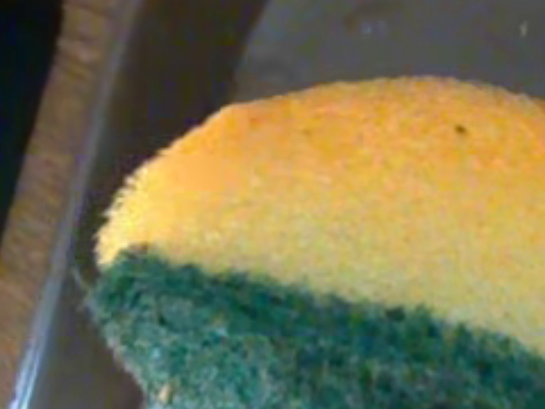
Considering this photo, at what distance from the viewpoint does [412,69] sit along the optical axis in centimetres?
10.0

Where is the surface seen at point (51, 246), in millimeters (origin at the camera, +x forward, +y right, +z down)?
(142, -40, 7)

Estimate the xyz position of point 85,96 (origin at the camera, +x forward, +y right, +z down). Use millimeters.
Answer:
(138, -33, -20)

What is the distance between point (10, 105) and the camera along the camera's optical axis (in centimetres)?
14.1

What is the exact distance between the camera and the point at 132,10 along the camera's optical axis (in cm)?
11.6

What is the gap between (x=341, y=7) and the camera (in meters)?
0.106

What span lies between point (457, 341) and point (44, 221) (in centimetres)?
10.5

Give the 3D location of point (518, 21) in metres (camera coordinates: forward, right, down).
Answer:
(0.092, 0.032, -0.024)

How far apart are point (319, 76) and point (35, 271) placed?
2.72 inches

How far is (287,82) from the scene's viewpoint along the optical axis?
111mm

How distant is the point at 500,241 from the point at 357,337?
13 mm

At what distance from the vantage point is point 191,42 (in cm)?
12.0

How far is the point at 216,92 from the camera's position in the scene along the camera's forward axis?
119 millimetres

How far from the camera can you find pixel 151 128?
121 mm

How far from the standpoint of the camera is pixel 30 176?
0.146 metres
